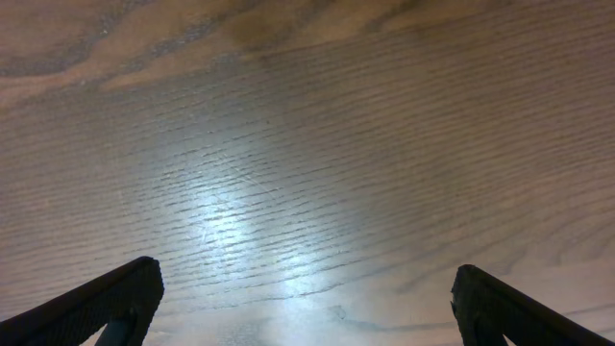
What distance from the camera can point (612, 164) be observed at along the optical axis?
195 mm

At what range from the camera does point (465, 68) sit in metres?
0.170

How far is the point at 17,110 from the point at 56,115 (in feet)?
0.066

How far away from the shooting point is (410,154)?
188 millimetres

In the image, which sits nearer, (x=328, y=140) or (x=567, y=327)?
(x=567, y=327)

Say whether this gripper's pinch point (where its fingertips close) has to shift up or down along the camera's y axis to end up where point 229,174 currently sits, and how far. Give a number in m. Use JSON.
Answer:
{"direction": "up", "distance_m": 0.033}

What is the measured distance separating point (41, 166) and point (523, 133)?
11.36 inches

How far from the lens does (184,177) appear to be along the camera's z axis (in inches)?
7.47

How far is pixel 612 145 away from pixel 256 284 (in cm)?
24.6

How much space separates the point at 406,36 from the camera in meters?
0.163

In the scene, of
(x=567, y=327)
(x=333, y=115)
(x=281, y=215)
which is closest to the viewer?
(x=567, y=327)

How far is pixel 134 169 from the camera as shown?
18.7 cm

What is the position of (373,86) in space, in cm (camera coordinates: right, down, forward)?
(3.8, -4.7, 17.3)

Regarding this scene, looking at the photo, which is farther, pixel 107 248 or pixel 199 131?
pixel 107 248

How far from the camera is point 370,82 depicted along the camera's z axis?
0.563 feet

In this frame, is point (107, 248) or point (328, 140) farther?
point (107, 248)

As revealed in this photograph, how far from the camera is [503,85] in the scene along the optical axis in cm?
17.4

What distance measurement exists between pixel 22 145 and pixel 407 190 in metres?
0.231

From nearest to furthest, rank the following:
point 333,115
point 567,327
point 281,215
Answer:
point 567,327, point 333,115, point 281,215

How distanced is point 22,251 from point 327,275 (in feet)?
0.675

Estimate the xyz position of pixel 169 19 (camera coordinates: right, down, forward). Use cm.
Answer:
(-6.8, -7.7, 15.7)

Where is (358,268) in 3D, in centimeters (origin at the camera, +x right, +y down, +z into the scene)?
(3.8, 6.8, 22.0)

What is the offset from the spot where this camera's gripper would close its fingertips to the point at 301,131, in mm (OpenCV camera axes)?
(-2, -58, 86)

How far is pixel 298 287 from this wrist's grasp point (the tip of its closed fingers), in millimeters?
139

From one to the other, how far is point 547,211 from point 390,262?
109 millimetres

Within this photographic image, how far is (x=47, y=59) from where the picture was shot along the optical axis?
0.531 ft

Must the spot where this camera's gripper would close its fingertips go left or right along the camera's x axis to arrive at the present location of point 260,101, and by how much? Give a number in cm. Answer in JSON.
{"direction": "left", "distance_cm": 2.4}
